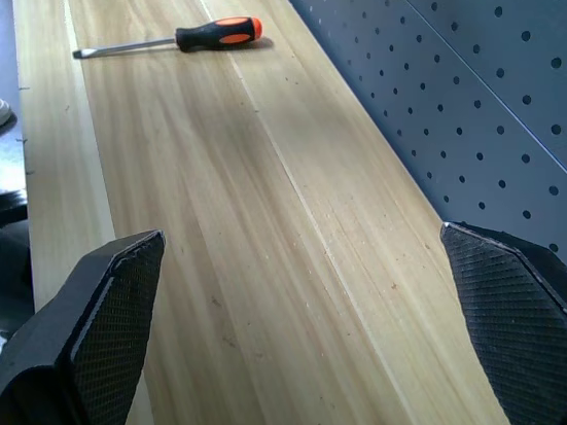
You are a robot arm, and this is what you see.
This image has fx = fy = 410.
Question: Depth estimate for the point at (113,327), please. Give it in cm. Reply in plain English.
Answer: The camera is 6.9 centimeters from the point at (113,327).

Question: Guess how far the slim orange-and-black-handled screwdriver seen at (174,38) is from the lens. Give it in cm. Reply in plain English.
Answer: Maybe 39.8 centimeters.

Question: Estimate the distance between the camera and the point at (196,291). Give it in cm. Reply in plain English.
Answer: 25.2 centimeters.

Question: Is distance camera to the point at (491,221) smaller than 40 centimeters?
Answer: Yes.

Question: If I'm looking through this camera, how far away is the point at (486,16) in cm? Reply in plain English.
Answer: I'd say 25.1 centimeters.

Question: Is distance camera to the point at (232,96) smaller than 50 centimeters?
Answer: Yes.

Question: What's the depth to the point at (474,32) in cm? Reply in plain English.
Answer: It's about 26.2 centimeters away.

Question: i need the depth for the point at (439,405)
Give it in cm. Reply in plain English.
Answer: Roughly 23.8 centimeters.

